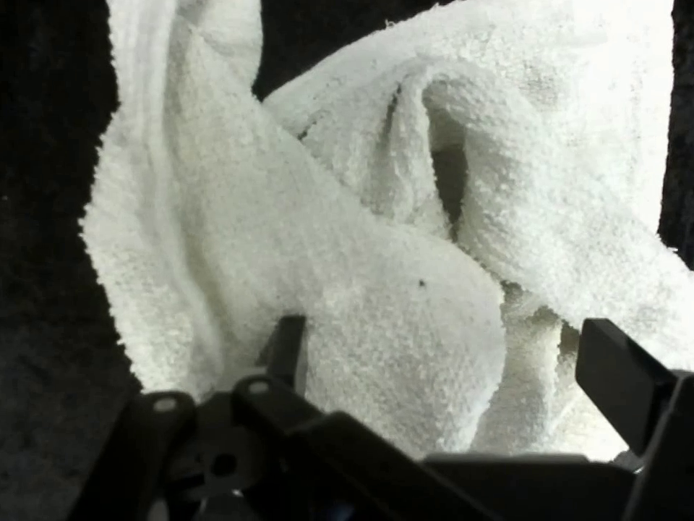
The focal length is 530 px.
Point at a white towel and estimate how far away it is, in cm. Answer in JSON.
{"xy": [267, 214], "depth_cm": 15.1}
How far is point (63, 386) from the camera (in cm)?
16.6
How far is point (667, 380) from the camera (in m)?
0.125
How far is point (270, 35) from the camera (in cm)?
17.1
